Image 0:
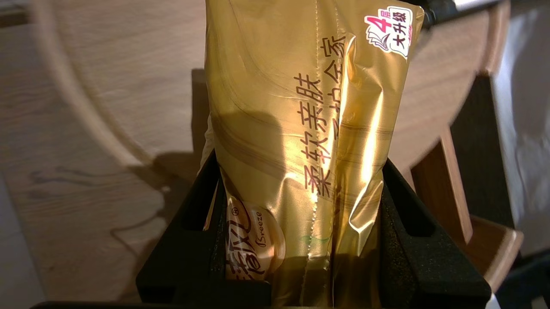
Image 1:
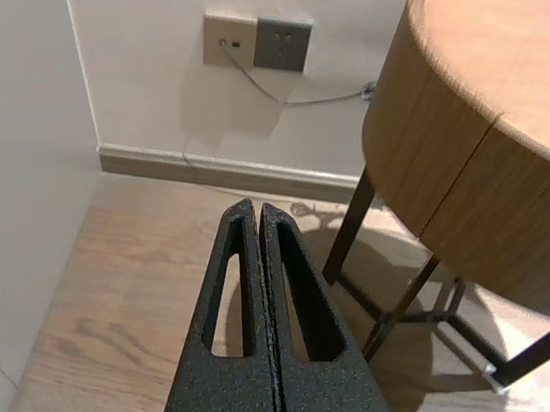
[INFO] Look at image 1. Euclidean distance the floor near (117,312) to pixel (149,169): 0.33m
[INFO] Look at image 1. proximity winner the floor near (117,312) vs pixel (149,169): The floor near (117,312)
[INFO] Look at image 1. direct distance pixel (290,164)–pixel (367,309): 0.32m
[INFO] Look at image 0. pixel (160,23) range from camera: 0.23m
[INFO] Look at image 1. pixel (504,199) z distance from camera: 0.38m
